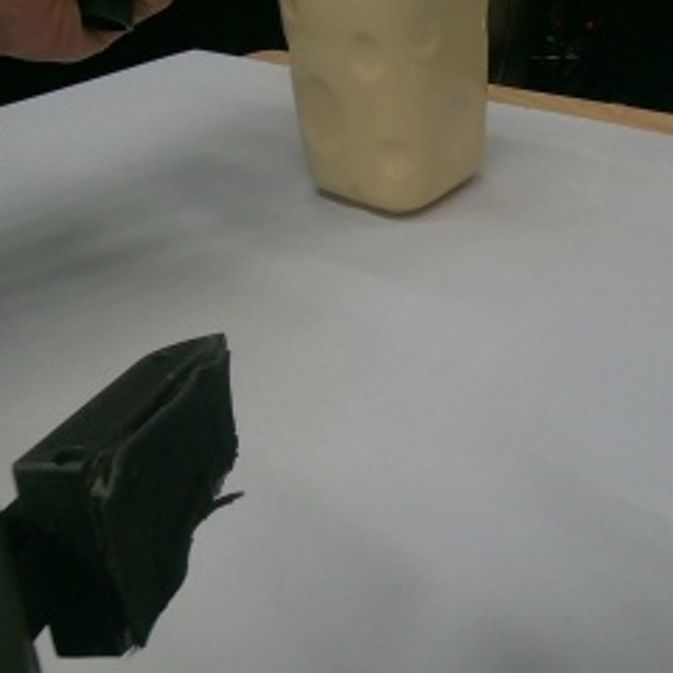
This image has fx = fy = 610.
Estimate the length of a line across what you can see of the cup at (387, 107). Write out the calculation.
True size ≈ 10.0 cm
Opposite edges: (295, 107), (486, 107)
Size in pixels = 486 − 295 = 191 px
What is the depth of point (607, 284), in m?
0.267
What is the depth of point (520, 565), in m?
0.167
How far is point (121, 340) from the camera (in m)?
0.254
